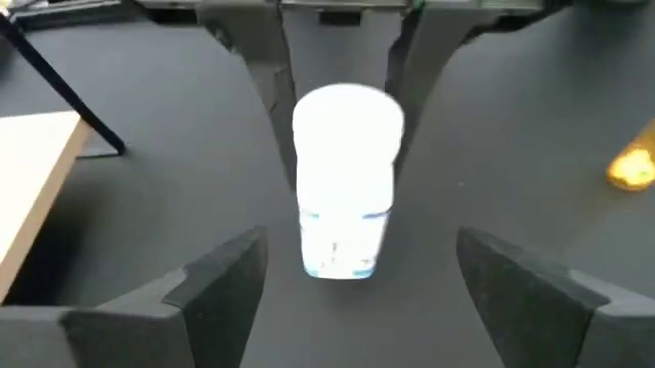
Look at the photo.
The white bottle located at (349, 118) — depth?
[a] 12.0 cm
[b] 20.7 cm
a
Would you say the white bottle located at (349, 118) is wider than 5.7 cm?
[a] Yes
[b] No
b
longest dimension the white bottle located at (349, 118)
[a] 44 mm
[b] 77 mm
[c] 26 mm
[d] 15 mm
b
